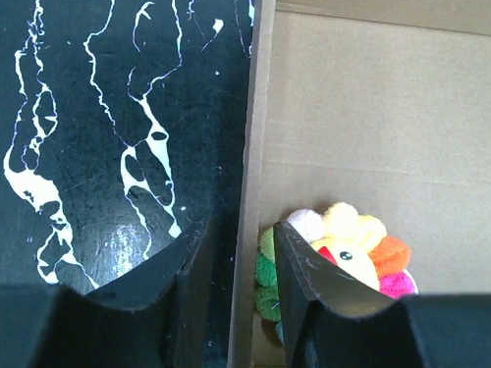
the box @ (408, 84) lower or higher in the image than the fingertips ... higher
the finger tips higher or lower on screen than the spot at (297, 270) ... higher
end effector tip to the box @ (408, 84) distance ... 0.120 meters
